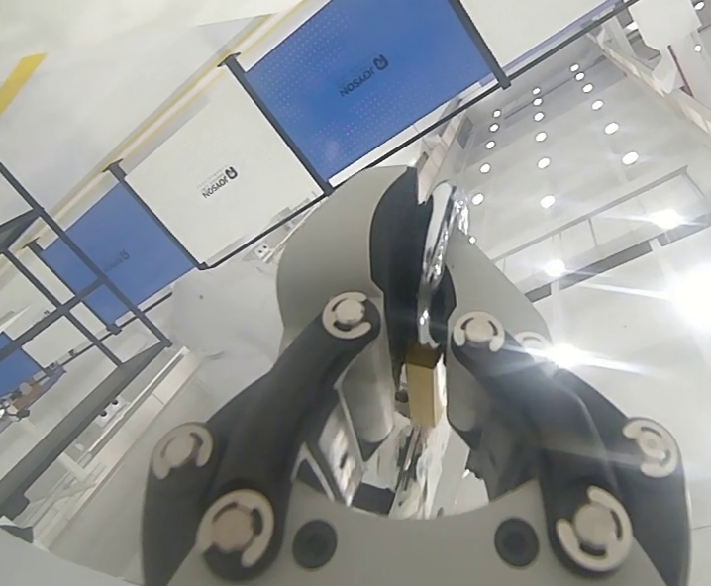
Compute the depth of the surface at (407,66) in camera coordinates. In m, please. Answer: 2.810 m.
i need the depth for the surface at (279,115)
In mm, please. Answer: 3287 mm.
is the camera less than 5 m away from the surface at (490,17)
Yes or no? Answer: Yes.
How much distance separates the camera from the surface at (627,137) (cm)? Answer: 700.3 cm.
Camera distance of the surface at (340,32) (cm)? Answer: 280.4 cm.
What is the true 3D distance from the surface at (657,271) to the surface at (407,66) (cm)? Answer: 513.9 cm.
